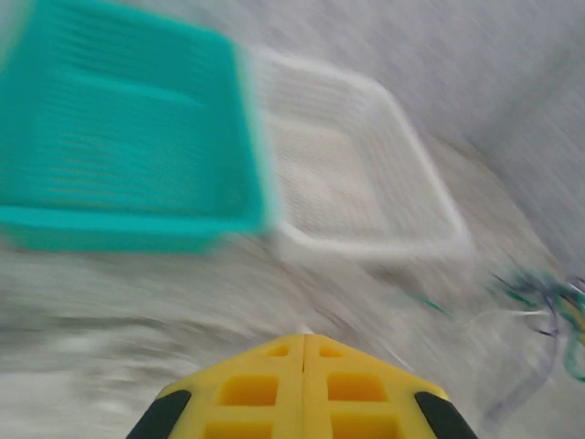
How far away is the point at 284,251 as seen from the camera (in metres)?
0.409

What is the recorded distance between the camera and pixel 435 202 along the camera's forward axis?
1.609ft

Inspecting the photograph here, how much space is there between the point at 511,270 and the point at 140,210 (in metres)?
0.604

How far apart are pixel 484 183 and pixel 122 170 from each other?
714 mm

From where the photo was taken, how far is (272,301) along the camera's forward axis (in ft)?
1.352

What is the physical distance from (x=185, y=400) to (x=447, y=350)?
0.478 metres

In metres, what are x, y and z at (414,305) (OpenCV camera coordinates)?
(0.161, 0.116, 0.490)

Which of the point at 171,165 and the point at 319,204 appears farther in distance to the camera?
the point at 319,204

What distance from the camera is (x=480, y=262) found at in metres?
0.603

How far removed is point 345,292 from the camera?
459mm

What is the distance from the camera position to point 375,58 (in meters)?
0.638

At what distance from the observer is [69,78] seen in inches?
19.20

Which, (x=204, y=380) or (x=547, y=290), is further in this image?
(x=547, y=290)

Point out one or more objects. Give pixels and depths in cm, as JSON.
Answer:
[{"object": "teal basket", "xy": [119, 230], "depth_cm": 28.2}]

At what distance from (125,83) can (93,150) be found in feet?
0.459

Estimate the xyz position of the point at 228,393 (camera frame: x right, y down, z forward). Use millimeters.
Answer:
(-14, 35, 71)

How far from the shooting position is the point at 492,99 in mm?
800

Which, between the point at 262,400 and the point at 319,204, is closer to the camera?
the point at 262,400
